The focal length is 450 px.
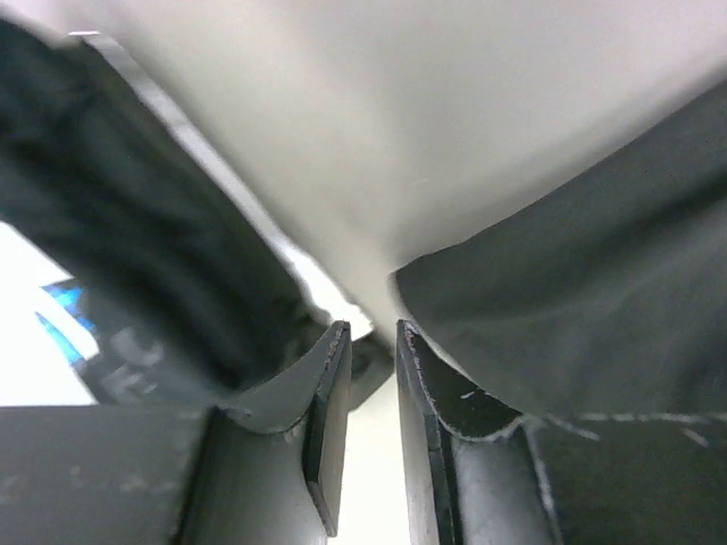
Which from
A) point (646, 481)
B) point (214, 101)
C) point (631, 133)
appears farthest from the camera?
point (214, 101)

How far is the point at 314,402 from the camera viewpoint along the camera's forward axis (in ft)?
0.262

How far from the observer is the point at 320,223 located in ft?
0.655

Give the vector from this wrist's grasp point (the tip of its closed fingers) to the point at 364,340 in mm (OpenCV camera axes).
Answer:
(-3, 12, 61)

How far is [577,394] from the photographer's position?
6.01 inches

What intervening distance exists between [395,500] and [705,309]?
253 millimetres

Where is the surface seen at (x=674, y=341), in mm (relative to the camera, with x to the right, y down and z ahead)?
(88, 20, 127)

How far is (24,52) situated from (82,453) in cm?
18.8

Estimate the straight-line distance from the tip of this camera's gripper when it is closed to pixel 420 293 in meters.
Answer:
0.029

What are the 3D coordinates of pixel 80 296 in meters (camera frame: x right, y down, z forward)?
(-0.147, 0.012, 0.223)

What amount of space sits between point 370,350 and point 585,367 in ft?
0.308

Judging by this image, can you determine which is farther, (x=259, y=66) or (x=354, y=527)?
(x=354, y=527)

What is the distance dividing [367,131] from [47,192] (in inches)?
4.52

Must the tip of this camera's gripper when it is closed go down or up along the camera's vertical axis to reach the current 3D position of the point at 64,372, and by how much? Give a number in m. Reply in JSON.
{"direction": "down", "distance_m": 0.059}

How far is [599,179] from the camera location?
118mm

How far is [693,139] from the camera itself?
0.101m

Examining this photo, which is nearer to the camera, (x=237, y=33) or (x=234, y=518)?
(x=234, y=518)

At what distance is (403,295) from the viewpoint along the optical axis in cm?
17.5

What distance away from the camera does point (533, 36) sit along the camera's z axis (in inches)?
4.45

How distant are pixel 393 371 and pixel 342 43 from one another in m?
0.141

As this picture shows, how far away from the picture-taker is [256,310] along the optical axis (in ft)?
0.582

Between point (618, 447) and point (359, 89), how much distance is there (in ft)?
0.469

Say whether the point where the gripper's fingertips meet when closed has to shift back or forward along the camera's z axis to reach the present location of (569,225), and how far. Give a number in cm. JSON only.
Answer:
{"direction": "back", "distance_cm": 2.1}

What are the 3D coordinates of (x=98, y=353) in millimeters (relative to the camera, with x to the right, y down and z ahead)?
(-175, 52, 284)

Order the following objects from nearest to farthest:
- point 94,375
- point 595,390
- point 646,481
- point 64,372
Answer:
point 646,481 → point 595,390 → point 94,375 → point 64,372

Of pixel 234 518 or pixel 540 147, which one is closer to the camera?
pixel 234 518

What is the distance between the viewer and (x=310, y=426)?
0.210ft
